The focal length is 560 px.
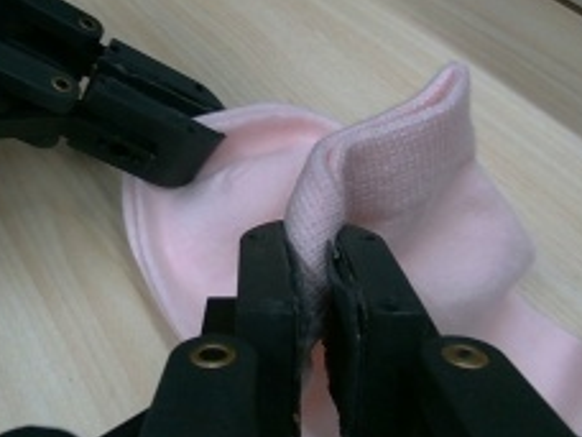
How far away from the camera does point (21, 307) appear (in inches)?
6.36

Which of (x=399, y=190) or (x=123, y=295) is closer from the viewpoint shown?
(x=399, y=190)

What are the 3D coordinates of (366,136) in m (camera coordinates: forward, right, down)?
(0.096, 0.013, -0.014)

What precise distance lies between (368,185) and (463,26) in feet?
0.43

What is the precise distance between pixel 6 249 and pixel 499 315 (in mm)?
147

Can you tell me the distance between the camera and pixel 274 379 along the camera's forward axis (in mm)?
73

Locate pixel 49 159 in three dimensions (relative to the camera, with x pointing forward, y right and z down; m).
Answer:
(0.186, -0.083, -0.020)

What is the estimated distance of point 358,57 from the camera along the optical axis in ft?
0.66

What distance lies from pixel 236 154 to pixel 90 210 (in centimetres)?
5.1

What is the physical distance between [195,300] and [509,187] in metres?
0.10

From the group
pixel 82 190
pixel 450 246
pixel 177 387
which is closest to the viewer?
pixel 177 387

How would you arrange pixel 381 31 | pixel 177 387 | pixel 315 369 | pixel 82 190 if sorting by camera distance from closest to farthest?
pixel 177 387
pixel 315 369
pixel 82 190
pixel 381 31

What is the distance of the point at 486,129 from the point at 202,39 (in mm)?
107

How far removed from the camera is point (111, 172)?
18.2 centimetres

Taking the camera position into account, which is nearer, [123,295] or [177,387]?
[177,387]

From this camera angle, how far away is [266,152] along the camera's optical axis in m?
0.17

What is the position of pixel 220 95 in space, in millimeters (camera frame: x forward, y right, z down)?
(196, -25, -43)

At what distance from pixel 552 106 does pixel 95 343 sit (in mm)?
160

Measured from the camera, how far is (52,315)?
16.0 cm

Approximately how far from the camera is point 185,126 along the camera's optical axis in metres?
0.15

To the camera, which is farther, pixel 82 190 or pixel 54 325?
pixel 82 190

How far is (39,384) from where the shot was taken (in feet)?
0.49

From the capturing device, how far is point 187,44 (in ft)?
0.68
